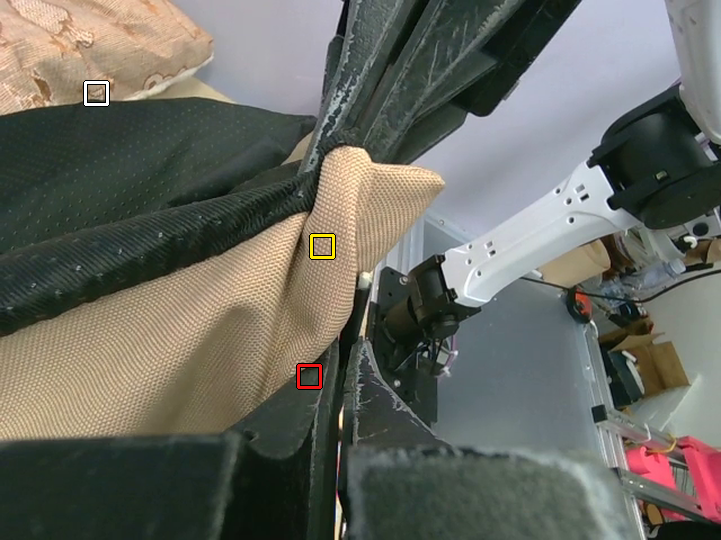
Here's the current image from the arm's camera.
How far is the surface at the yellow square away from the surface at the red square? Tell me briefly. Close to 31 mm.
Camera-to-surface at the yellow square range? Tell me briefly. Estimated at 102 mm.
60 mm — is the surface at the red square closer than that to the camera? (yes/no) no
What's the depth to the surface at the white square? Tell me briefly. Maybe 454 mm.
